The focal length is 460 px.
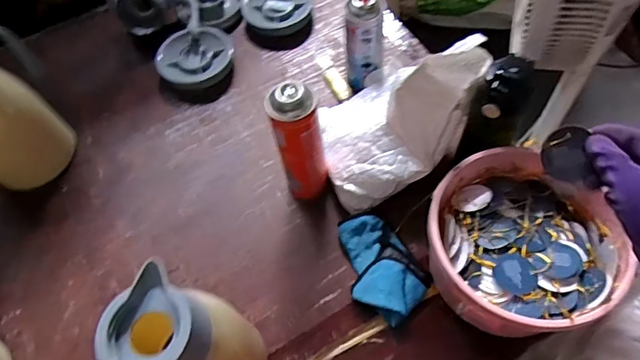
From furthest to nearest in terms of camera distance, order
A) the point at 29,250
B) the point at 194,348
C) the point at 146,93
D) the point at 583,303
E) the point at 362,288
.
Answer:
1. the point at 146,93
2. the point at 29,250
3. the point at 362,288
4. the point at 583,303
5. the point at 194,348

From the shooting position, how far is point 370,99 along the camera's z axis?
2.482 ft

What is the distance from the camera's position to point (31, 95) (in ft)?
2.393

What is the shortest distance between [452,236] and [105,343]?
396 mm

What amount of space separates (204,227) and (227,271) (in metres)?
0.086

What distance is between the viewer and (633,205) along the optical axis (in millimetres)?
367

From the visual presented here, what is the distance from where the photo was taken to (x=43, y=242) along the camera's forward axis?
721mm

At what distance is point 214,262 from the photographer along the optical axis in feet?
2.276

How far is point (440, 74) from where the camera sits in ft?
1.761

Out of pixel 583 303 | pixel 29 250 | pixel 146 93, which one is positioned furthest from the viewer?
pixel 146 93

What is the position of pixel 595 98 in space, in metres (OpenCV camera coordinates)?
(0.943, -0.280, 1.583)

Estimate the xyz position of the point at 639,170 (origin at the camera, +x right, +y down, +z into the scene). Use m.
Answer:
(0.263, -0.008, 0.380)

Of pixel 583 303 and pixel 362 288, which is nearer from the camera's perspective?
pixel 583 303

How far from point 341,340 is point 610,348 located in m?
0.330

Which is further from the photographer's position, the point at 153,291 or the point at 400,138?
the point at 400,138

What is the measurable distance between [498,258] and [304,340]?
273 mm

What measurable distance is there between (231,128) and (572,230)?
21.81 inches

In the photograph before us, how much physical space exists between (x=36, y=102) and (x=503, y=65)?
27.44 inches

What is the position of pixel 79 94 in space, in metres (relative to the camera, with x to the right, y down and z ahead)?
(-0.448, -0.159, 0.860)

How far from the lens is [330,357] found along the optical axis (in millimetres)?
610

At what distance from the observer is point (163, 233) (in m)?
0.721

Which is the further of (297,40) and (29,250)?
(297,40)

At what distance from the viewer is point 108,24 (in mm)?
1004
